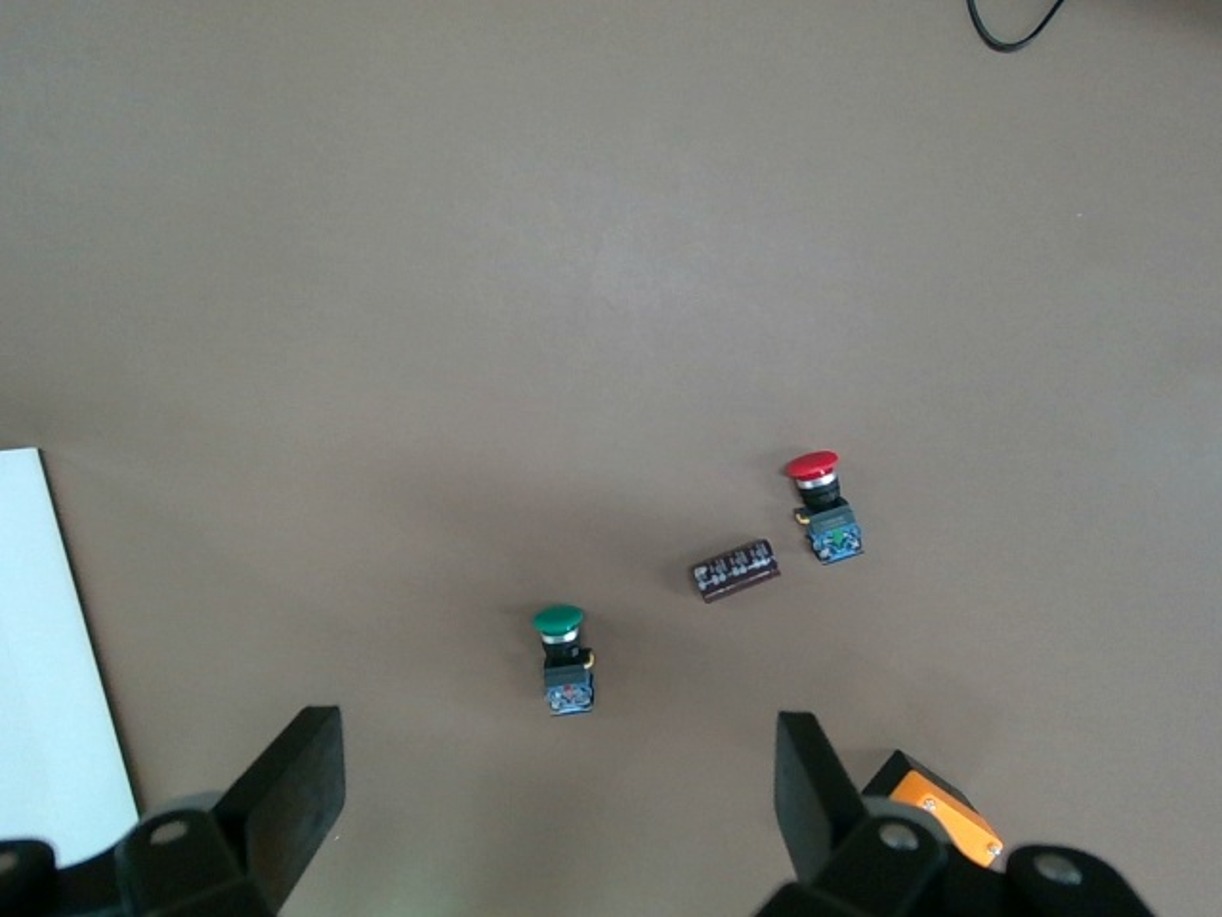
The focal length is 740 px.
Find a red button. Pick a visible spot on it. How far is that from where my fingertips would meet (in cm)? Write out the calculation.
Where the fingertips would meet: at (567, 730), depth ≈ 16.4 cm
Red button: at (812, 467), depth ≈ 54.0 cm
Forward = object depth − fingertip depth = 54.0 − 16.4 = 37.6 cm
Right of the fingertips ≈ 15.4 cm
Down from the fingertips ≈ -5.6 cm
Straight-line distance = √(forward² + right² + down²) = √(37.6² + 15.4² + (-5.6)²) = 41.0 cm
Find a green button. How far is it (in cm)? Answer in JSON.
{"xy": [554, 621], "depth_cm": 55.9}
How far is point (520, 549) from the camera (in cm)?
58.0
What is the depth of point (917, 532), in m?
0.570
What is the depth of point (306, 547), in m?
0.584
